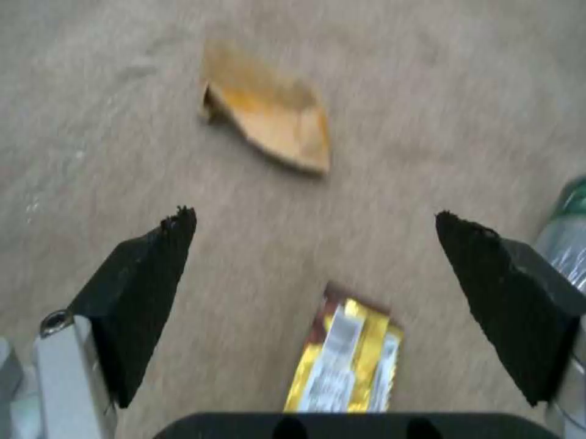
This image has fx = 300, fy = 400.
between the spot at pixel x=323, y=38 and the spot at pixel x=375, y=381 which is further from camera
the spot at pixel x=323, y=38

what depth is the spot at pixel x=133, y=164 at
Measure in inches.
13.7 inches

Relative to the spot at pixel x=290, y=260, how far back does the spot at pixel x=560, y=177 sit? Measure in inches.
3.0 inches

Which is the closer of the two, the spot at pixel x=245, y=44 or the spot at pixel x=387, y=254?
the spot at pixel x=387, y=254

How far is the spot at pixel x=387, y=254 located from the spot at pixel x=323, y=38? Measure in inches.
12.5 inches

